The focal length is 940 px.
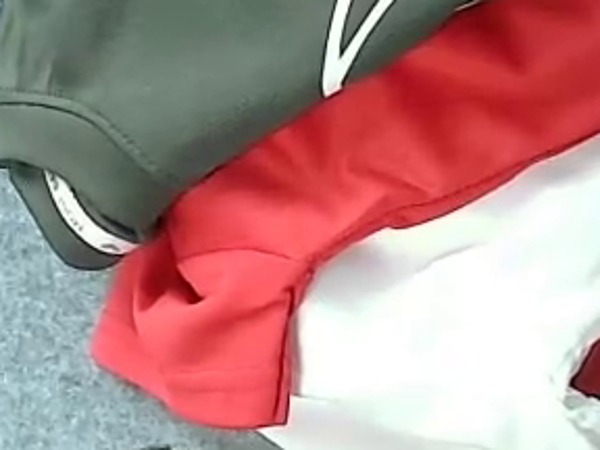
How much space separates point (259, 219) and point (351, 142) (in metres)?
0.031

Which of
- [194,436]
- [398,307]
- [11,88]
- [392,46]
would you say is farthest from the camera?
[194,436]

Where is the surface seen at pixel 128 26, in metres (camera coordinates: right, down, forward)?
(-0.045, -0.052, 0.249)

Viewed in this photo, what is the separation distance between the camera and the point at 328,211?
0.783 ft

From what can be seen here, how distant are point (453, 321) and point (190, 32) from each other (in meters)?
0.098

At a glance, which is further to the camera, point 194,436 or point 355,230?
point 194,436

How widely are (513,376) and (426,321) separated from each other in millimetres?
25

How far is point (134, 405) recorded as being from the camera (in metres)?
0.321

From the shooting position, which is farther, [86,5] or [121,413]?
[121,413]

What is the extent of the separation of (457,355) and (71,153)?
118 millimetres

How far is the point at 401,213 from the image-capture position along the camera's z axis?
0.237 meters

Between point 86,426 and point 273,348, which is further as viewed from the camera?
point 86,426

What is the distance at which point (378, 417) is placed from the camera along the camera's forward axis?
0.248 meters

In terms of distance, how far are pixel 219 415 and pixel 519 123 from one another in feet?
0.361

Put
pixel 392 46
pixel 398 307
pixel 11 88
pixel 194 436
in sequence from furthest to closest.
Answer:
pixel 194 436 > pixel 11 88 > pixel 398 307 > pixel 392 46

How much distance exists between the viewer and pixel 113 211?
255 mm

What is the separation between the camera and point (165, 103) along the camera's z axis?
0.790ft

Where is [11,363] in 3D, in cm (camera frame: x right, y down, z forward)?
(-10.6, 5.1, 33.7)

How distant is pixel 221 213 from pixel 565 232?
87mm

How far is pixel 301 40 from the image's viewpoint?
8.90 inches

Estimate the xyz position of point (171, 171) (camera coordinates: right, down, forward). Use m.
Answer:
(-0.033, -0.014, 0.242)

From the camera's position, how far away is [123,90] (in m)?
0.249

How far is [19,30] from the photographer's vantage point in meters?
0.289
